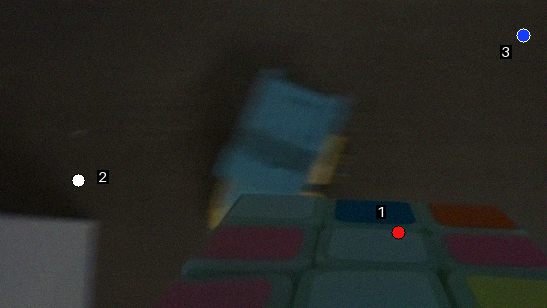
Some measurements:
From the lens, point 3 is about 33.3 cm away.
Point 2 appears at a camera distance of 35.6 cm.
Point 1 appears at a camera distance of 8.7 cm.
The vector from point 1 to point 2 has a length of 31.0 cm.
